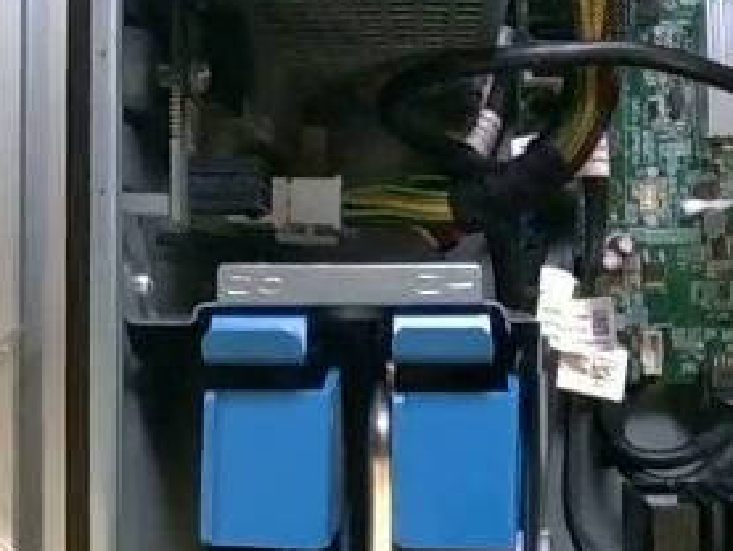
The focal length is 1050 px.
range to the spot at <6, 382>: 34 cm
the disk seen at <456, 451>–the spot at <120, 406> distance: 5 cm
d_depth(the spot at <543, 268>, the spot at <120, 406>): 9 cm
